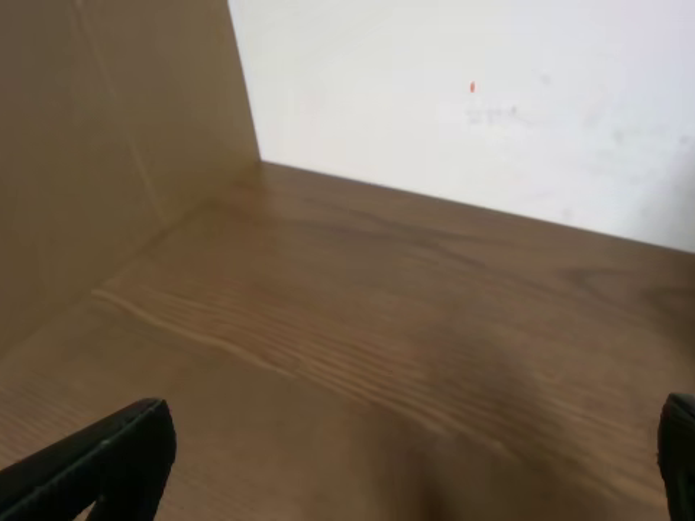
1. Compute the depth of pixel column 118, row 336 in camera coordinates. Tell me briefly.
Around 524 millimetres.
2. depth from camera for pixel column 523, row 104
Tell me briefly.
Around 549 millimetres.
3. Measure how far pixel column 605, row 171 and pixel column 453, row 290 are from each other. Tell me briefly.
About 241 millimetres, straight-line.
4. dist pixel column 523, row 104 to pixel column 676, row 336? Tell me briefly.
approx 312 millimetres
